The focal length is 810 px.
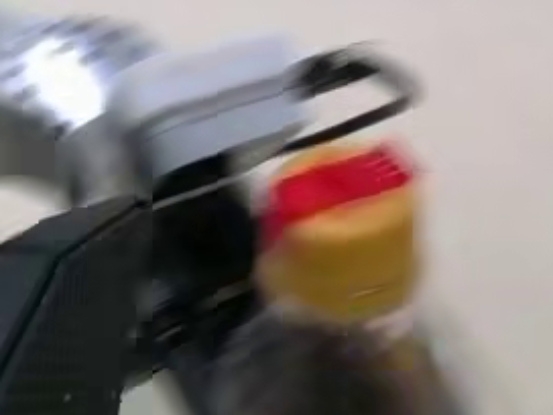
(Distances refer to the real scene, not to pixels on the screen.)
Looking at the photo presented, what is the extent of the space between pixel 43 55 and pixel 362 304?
181 millimetres

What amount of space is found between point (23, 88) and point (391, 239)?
17.7cm

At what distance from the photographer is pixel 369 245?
141 mm

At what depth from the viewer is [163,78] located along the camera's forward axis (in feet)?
0.64

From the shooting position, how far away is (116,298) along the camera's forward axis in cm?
9.2

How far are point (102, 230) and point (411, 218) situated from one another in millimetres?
71

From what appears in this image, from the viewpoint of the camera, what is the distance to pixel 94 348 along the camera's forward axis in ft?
0.28

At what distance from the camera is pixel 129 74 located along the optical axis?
0.20 m

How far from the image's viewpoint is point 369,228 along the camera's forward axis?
141 mm

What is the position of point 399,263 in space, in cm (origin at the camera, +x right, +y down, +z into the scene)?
(2.3, 1.0, 14.6)

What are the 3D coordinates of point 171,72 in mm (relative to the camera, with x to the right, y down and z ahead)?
(-25, -33, 194)

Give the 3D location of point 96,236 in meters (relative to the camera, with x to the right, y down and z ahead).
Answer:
(-0.019, 0.003, 0.086)

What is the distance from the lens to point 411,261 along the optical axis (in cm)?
14.9

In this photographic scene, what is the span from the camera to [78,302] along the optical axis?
8.1cm

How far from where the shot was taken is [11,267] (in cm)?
7.8
